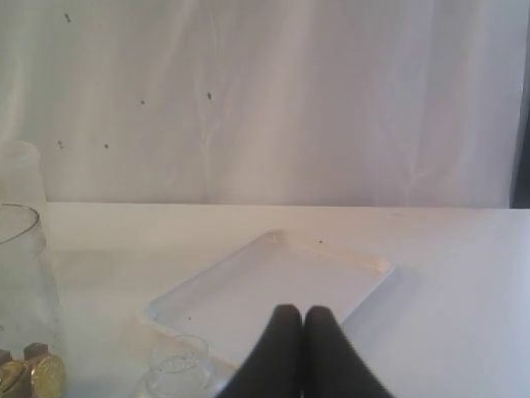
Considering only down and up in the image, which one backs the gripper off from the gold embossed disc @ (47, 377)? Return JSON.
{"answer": "up"}
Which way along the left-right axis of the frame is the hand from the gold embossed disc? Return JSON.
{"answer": "right"}
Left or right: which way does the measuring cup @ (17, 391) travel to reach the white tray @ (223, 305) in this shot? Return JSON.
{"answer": "right"}
